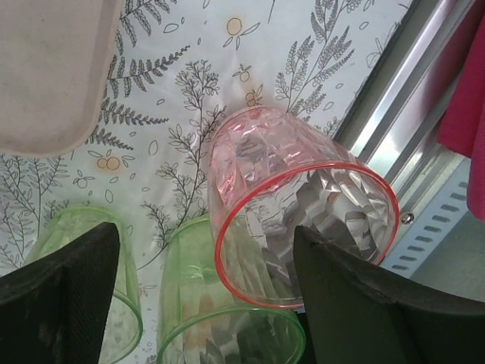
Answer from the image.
> To approach the metal rail near x=395, y=137 from its side facing away from the gripper, should you come in from the right or left, in the camera's view?
1: left
2: right
2
> If the robot was trying to centre the metal rail near x=395, y=137, did its aim overshoot to the left?
1: yes
2: no
1
